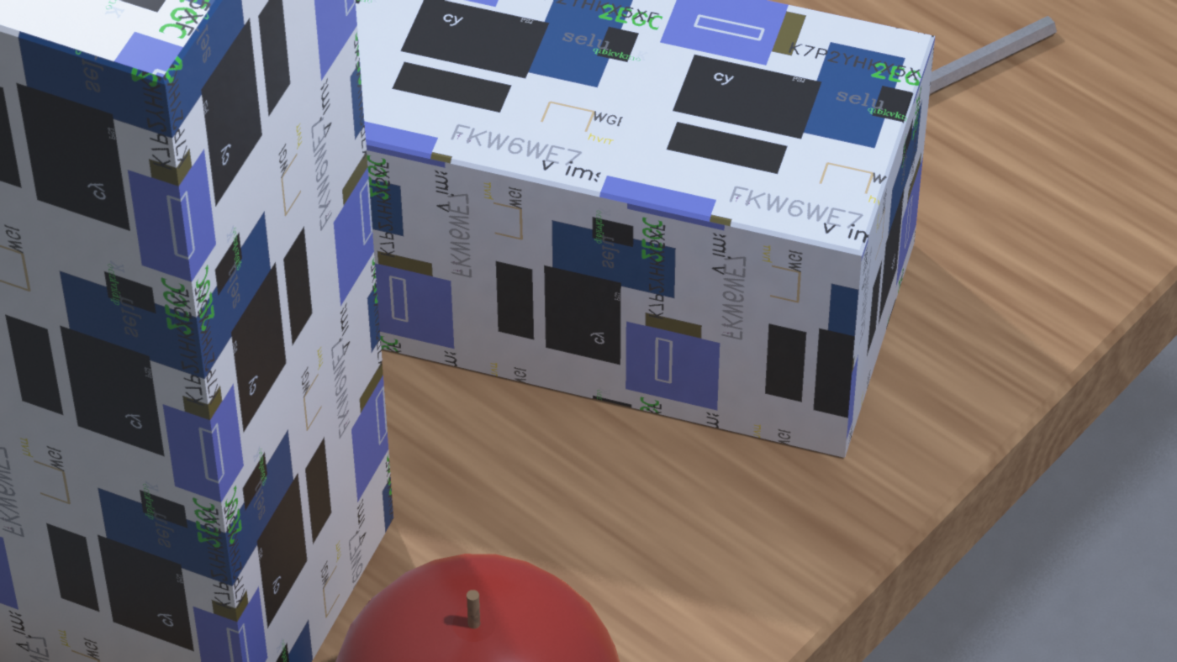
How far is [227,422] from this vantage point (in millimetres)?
717

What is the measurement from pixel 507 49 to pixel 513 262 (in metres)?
0.048

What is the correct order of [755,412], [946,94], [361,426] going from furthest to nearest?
[946,94], [755,412], [361,426]

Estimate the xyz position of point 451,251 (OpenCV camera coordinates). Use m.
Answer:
(-0.031, -0.018, 0.836)

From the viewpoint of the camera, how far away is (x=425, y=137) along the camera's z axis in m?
0.817

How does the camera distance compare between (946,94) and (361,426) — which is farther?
(946,94)

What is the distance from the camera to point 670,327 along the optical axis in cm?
83.4

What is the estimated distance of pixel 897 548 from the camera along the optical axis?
83.7 cm

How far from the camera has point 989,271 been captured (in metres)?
0.887

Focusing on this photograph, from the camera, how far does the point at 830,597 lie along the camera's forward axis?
0.828m

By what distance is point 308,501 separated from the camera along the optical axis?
2.558 feet

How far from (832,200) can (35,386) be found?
18.4 cm

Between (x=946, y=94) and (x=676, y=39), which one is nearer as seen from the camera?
(x=676, y=39)

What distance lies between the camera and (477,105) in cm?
82.3

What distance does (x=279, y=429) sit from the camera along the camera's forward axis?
74.7 centimetres

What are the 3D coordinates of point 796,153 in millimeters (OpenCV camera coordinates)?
(45, -39, 813)

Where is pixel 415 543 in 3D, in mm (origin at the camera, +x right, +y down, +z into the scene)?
(-39, 48, 838)

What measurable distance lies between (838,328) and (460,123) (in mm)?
95

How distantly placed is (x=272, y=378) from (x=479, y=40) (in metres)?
0.131

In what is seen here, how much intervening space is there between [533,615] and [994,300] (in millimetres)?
176

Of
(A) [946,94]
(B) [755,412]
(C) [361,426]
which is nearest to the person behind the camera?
(C) [361,426]

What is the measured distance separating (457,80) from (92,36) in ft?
0.640
